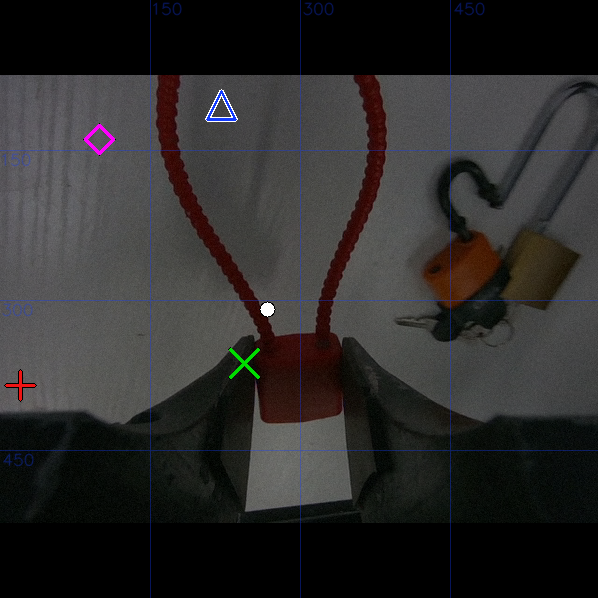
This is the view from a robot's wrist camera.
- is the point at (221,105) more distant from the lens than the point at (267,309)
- No
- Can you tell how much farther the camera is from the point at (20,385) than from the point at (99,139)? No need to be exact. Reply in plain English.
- That's about 33 mm.
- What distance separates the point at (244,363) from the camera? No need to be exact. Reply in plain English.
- About 116 mm from the camera.
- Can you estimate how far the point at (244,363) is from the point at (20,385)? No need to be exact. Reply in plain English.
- 129 mm or so.
